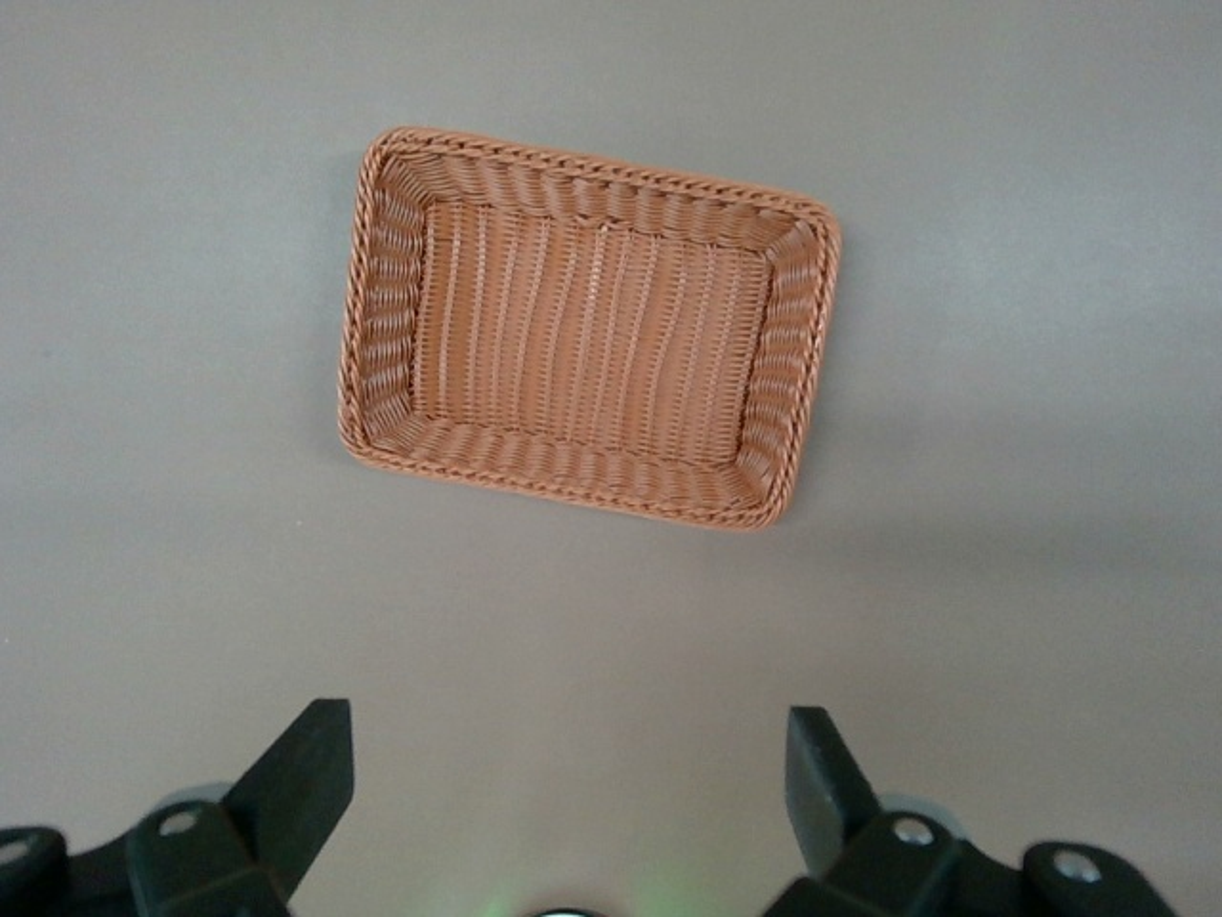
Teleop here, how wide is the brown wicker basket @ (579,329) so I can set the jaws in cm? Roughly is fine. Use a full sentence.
To fit around the brown wicker basket @ (579,329), the fingers should spread 24cm.
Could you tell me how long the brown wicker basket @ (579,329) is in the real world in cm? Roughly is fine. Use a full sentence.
The estimated length of the brown wicker basket @ (579,329) is 34cm.
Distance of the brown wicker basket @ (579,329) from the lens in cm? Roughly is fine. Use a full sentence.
The distance between the lens and the brown wicker basket @ (579,329) is 59cm.
